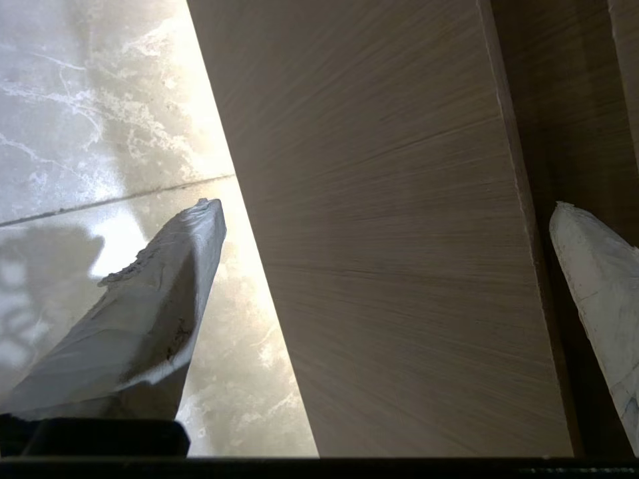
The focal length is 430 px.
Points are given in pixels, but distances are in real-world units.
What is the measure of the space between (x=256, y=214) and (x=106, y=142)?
26.9 cm

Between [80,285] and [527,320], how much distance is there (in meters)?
0.47

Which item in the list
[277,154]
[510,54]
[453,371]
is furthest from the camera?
[277,154]

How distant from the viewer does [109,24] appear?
50.1 cm

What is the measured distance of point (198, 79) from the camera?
1.777 feet

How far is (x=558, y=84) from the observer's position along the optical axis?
0.375 feet

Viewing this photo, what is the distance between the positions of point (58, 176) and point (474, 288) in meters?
0.47

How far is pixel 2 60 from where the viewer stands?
45.9 cm

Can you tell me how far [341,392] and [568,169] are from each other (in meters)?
0.22

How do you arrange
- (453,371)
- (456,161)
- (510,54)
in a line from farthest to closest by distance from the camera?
(453,371) > (456,161) > (510,54)

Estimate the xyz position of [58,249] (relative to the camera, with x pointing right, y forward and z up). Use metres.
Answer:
(-0.272, 0.473, -0.010)

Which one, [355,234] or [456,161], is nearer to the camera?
[456,161]

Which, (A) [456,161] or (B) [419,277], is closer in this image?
(A) [456,161]

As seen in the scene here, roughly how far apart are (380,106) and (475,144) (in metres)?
0.05

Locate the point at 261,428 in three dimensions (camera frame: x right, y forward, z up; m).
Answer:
(-0.072, 0.560, -0.244)

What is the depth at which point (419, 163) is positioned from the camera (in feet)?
0.53

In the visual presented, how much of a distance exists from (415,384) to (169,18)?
51.7 centimetres

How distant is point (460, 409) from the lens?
0.583 feet

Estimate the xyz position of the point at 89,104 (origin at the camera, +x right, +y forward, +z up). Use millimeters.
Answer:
(-249, 490, 147)

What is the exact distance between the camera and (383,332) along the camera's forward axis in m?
0.22

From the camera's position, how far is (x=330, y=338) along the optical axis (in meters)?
0.28

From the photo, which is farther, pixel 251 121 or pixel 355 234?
pixel 251 121

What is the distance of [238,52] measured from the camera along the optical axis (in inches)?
10.46
